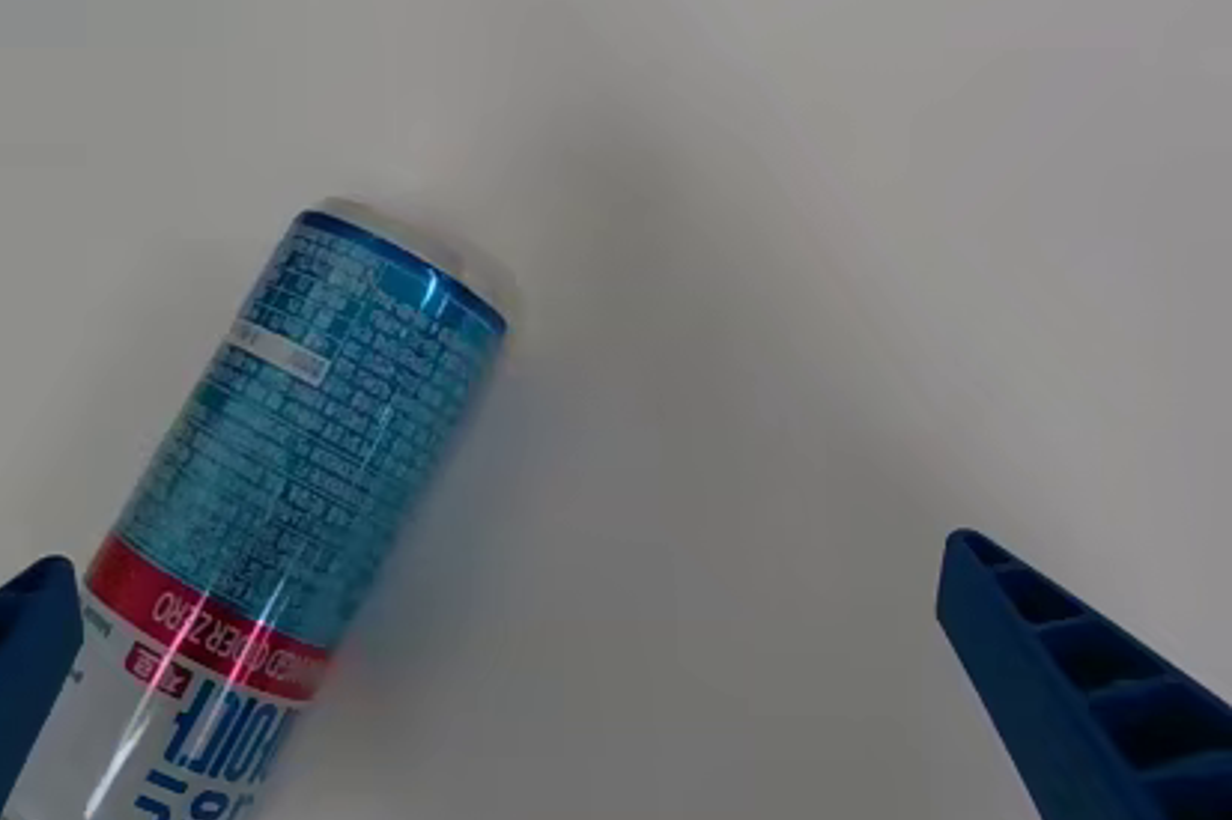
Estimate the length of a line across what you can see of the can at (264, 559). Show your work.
True size ~ 5.1 cm
Opposite edges: (134, 488), (359, 611)
Size in the image = sqrt((359 - 134)**2 + (611 - 488)**2) = 256 px
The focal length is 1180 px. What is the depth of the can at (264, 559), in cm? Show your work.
Distance = focal length * true size / size in the image = 1180 * 5.1 / 256 = 23.5 cm
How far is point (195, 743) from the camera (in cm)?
21.4
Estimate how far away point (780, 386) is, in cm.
26.3
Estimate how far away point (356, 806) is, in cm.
24.9
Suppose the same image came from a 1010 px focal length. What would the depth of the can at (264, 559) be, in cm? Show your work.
Distance = focal length * true size / size in the image = 1010 * 5.1 / 256 = 20.1 cm
